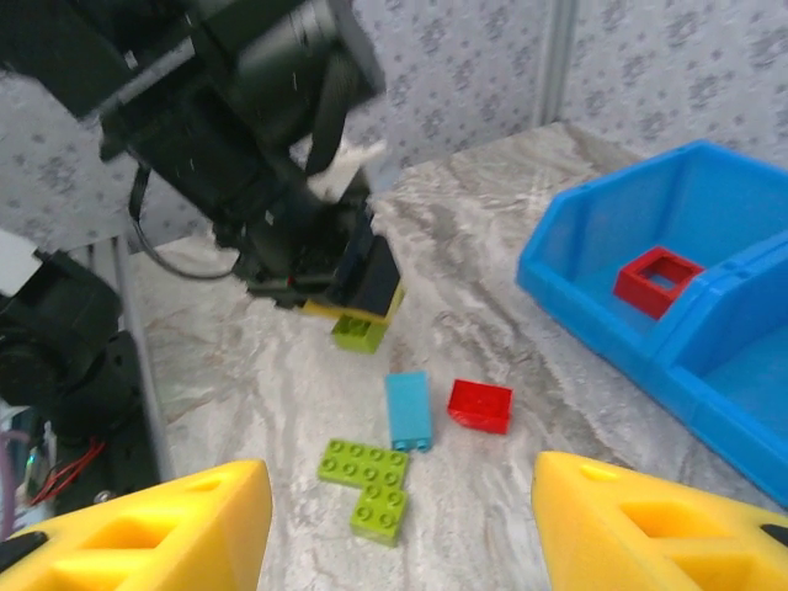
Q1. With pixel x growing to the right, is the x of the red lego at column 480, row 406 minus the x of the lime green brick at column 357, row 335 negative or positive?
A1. Positive.

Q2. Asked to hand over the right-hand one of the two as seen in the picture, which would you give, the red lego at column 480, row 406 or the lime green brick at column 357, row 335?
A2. The red lego.

